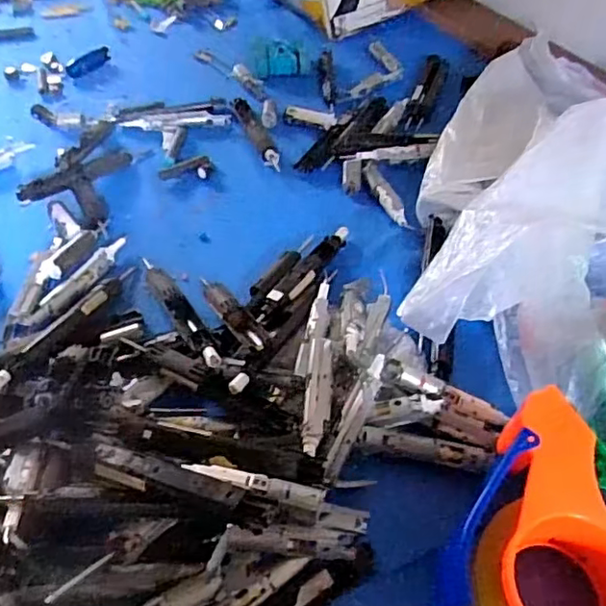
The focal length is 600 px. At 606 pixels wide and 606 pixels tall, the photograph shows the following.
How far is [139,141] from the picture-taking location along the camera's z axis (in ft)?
2.345

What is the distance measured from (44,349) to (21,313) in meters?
0.070

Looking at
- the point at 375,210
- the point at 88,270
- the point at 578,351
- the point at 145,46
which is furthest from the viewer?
the point at 145,46

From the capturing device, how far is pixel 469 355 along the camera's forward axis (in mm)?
518

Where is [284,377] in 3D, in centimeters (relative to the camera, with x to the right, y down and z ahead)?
(-1.4, 5.8, 46.3)

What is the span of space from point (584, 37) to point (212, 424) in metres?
0.737

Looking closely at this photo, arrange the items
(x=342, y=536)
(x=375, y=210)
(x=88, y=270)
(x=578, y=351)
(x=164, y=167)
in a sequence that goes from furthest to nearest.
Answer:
(x=164, y=167)
(x=375, y=210)
(x=88, y=270)
(x=578, y=351)
(x=342, y=536)

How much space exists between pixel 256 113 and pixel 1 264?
348 millimetres

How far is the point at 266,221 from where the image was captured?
61.9 cm

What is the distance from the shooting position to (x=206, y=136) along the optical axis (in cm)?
71.7

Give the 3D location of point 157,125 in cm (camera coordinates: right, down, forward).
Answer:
(-17.8, -21.7, 73.3)

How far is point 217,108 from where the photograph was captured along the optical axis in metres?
0.758

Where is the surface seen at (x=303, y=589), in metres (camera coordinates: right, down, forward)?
(0.000, 0.177, 0.372)

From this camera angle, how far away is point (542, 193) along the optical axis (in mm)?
426

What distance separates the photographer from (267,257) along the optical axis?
58.1 centimetres

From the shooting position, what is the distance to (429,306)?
39.1 cm

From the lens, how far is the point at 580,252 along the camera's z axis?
0.438 metres

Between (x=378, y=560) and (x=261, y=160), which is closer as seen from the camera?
(x=378, y=560)

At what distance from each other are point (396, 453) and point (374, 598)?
9.6cm

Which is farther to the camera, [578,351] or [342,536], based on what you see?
[578,351]

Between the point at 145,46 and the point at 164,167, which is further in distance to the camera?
the point at 145,46

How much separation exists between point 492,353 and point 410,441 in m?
0.124

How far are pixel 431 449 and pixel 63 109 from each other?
640mm
